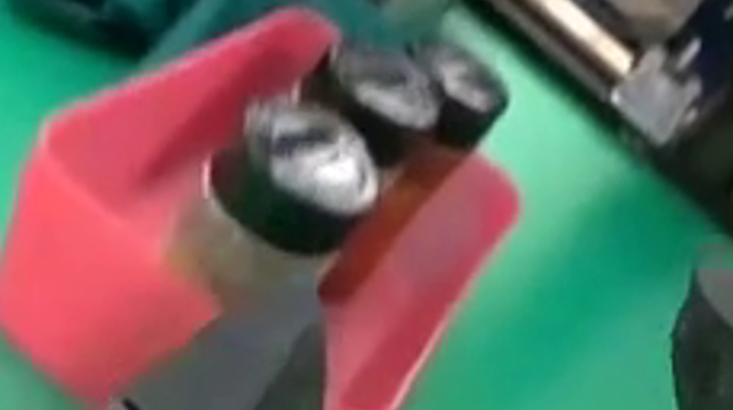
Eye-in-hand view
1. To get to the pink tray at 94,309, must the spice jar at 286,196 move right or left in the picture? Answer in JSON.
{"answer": "left"}
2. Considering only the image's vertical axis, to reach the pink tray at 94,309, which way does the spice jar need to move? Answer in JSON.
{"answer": "down"}
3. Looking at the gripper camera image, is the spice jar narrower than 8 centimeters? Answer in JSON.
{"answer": true}
